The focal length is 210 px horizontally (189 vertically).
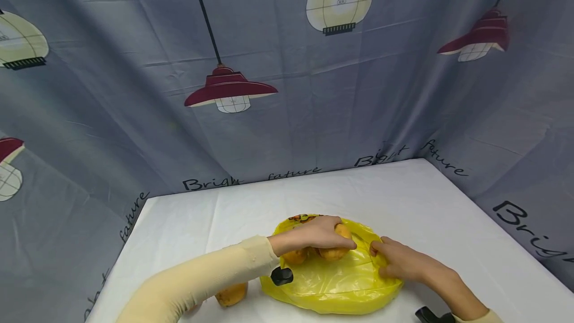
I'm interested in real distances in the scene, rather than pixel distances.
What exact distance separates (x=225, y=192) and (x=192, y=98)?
0.379 meters

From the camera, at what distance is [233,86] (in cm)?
45.9

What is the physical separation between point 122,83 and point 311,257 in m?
0.610

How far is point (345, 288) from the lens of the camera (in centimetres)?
46.2

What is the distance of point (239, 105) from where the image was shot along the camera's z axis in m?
0.496

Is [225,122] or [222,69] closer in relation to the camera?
[222,69]

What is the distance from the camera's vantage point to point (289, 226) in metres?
0.535

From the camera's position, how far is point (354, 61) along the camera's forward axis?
44.9 centimetres

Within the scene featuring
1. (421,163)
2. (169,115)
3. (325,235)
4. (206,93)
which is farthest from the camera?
(421,163)

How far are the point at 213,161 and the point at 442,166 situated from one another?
73.0 cm

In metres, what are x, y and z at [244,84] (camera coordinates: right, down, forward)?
(-0.077, -0.184, 0.456)

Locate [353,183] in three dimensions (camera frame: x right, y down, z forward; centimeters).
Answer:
(24.4, 8.3, 71.5)

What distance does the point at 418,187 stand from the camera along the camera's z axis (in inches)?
26.46

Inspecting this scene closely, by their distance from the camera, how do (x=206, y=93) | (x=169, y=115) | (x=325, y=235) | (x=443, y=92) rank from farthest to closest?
(x=443, y=92), (x=169, y=115), (x=206, y=93), (x=325, y=235)

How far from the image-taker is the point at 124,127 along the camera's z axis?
1.733 ft

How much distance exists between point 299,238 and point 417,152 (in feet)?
2.114

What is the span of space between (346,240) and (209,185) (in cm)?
49.5

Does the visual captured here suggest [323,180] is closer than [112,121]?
No

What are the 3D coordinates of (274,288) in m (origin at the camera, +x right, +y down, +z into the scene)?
(-0.014, 0.298, 0.448)

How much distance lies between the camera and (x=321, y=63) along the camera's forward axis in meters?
0.442

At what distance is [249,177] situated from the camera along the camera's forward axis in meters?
0.726

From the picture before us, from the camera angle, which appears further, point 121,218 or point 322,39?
point 121,218

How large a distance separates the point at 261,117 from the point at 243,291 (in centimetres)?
43.6
